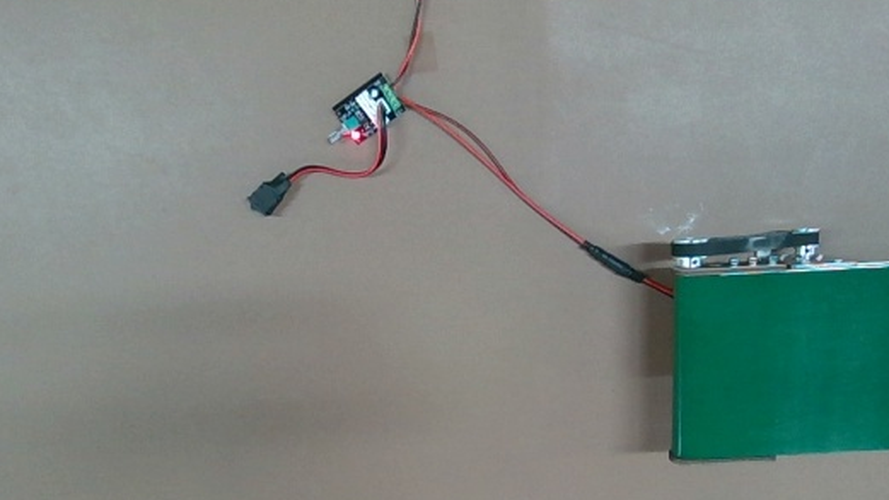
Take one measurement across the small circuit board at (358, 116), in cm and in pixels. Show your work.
Actual size ≈ 6.3 cm
Edge pixels: (330, 137), (392, 92)
Size in pixels = √((392 - 330)² + (137 - 92)²) = 77 px
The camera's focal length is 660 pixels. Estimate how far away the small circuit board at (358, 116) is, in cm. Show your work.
Depth = focal length · actual size / size in pixels = 660 · 6.3 / 77 = 54.0 cm
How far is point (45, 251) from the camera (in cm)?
57.3
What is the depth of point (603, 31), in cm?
51.8
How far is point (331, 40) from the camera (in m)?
0.525
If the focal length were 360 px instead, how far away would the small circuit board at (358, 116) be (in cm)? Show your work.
Depth = focal length · actual size / size in pixels = 360 · 6.3 / 77 = 29.5 cm
